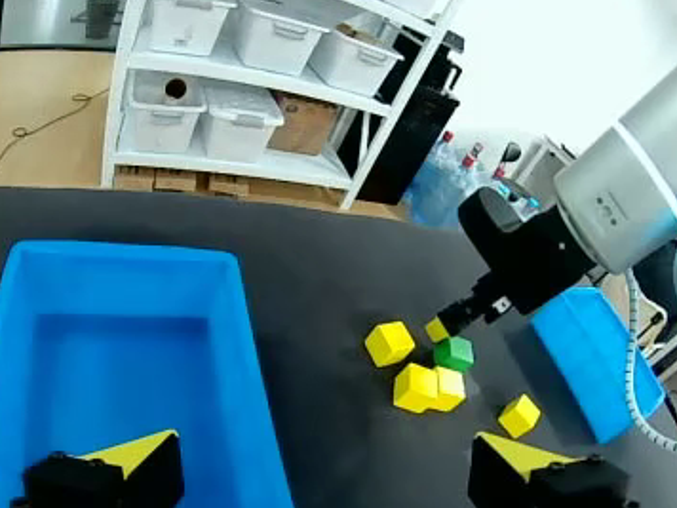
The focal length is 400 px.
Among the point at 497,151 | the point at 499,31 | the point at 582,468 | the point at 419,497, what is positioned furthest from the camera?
the point at 497,151

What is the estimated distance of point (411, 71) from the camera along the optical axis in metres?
1.521

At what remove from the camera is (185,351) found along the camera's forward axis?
0.953ft

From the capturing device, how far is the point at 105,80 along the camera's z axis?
1.896 meters

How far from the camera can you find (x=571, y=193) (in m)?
0.260

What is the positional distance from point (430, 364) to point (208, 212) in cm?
29.2

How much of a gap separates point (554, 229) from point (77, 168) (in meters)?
1.665

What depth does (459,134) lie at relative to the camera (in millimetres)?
2466

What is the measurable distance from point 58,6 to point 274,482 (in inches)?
118.24

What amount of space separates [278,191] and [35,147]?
1.153 m

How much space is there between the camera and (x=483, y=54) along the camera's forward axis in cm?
210.7

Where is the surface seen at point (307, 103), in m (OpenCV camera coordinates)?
(-0.129, -0.646, 1.632)

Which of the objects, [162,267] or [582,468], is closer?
[582,468]

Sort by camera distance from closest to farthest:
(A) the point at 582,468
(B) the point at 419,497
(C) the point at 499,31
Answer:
(A) the point at 582,468, (B) the point at 419,497, (C) the point at 499,31

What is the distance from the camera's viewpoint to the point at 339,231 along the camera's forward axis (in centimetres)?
50.5

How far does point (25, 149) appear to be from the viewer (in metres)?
1.298

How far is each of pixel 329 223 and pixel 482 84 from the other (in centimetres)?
223.0

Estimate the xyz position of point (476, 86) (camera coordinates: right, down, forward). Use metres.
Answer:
(0.862, -1.063, 2.260)

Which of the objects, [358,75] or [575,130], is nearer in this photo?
[358,75]

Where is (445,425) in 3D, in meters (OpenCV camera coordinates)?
(0.105, 0.162, 0.349)

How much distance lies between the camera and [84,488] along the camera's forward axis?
0.058 meters

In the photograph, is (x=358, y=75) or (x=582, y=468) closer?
(x=582, y=468)

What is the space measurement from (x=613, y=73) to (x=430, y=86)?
1984 millimetres
